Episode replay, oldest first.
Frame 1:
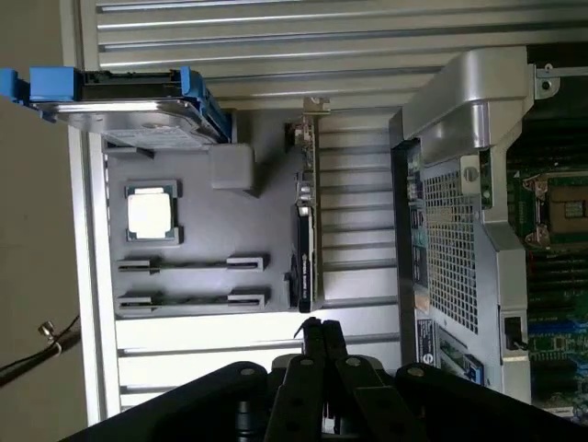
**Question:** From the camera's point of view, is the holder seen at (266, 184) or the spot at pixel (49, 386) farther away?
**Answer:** It would be the spot at pixel (49, 386).

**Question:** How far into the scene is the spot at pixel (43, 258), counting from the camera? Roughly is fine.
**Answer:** 1.22 m, roughly.

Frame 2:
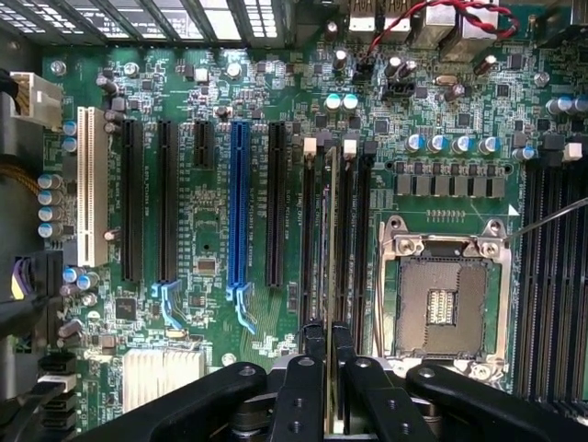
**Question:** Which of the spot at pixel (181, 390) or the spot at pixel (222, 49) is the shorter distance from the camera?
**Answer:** The spot at pixel (181, 390) is closer to the camera.

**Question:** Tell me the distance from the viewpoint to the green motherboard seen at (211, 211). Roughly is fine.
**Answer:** The camera is 0.21 m from the green motherboard seen at (211, 211).

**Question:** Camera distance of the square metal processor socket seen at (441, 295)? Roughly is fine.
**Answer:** Around 0.20 m.

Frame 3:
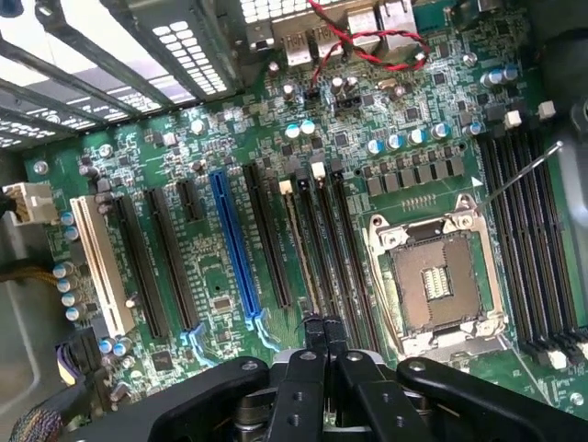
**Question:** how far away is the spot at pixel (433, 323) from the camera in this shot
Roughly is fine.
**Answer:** I'd estimate 0.23 m.

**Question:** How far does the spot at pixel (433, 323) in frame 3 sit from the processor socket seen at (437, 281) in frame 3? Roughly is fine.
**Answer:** Estimated: 0.03 m.

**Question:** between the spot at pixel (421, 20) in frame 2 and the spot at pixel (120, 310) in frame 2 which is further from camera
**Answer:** The spot at pixel (120, 310) in frame 2 is deeper.

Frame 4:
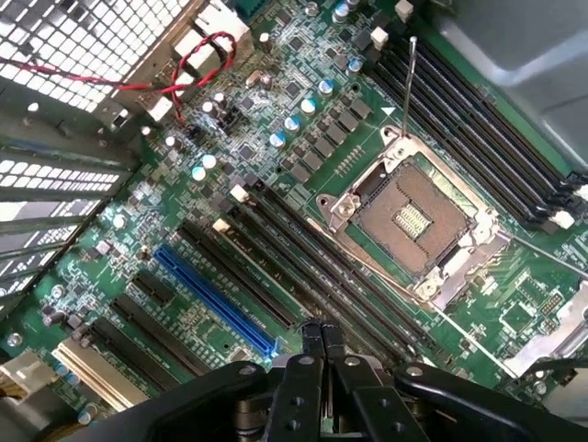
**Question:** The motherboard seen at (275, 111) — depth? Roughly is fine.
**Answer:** 0.21 m, roughly.

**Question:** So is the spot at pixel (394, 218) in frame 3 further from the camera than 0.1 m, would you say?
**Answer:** Yes

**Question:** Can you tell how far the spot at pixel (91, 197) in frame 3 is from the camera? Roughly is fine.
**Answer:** I'd say 0.21 m.

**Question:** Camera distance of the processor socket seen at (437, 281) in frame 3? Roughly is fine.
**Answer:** I'd estimate 0.23 m.

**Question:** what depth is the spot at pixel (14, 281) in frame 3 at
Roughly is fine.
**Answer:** It's 0.20 m away.

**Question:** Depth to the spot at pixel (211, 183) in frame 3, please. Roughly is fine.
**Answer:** It's roughly 0.21 m from the lens.

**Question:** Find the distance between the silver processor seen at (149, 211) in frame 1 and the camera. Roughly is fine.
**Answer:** It's 0.35 m away.

